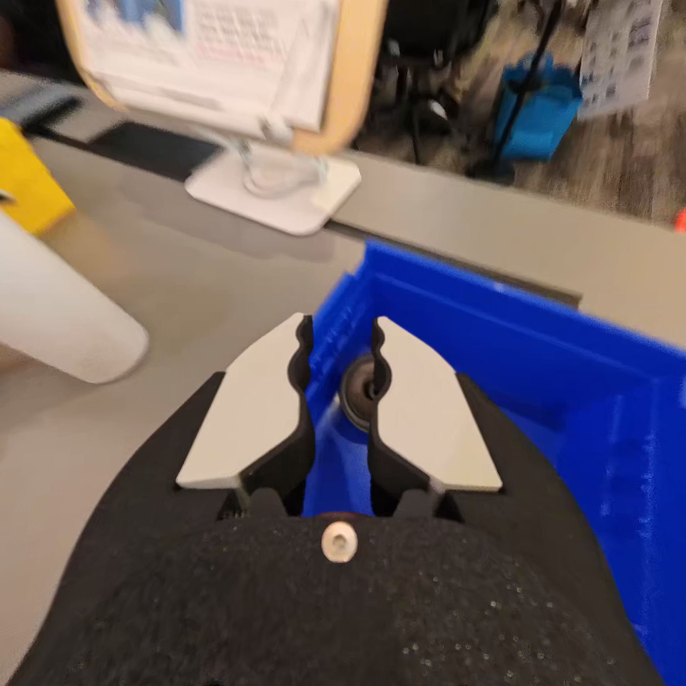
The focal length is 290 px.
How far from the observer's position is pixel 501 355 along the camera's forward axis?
0.230 meters

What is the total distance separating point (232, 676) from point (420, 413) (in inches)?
2.35

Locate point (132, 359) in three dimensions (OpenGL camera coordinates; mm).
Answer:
(-209, -16, -286)

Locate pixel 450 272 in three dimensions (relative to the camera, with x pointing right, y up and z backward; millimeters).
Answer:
(75, 49, -202)

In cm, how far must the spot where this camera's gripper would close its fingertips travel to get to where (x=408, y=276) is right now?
10.0

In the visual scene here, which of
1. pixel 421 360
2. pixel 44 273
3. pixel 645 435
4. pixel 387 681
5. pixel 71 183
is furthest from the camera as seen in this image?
pixel 71 183

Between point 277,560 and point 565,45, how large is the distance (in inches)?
149.65

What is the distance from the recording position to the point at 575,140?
164.1 cm

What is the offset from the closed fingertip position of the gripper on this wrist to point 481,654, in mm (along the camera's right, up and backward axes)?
(19, -52, 105)

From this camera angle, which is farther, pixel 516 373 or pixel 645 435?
pixel 516 373

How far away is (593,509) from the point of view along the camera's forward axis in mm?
177

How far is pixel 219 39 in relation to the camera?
0.810 ft

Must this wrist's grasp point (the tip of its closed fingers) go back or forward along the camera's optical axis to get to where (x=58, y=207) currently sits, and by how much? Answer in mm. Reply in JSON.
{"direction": "forward", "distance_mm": 262}

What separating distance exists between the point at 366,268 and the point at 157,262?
29.1 centimetres

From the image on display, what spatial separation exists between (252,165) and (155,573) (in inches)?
20.32

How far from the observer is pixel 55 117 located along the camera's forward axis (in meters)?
0.565

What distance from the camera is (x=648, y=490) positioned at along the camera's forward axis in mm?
152

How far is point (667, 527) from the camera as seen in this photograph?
0.137 meters

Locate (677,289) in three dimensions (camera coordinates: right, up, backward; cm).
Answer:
(36.0, 5.7, -30.9)

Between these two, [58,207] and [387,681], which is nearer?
[387,681]

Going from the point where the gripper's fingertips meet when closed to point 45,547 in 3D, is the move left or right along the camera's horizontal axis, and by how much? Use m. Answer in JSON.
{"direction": "left", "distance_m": 0.222}

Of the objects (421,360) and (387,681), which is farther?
(421,360)

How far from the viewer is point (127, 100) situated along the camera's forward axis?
28.7 cm

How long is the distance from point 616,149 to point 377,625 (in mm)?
2428

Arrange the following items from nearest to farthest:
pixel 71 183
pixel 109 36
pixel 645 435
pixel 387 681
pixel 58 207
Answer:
pixel 387 681 < pixel 645 435 < pixel 109 36 < pixel 58 207 < pixel 71 183

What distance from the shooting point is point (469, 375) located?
0.264m

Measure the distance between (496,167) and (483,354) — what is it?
1.654 metres
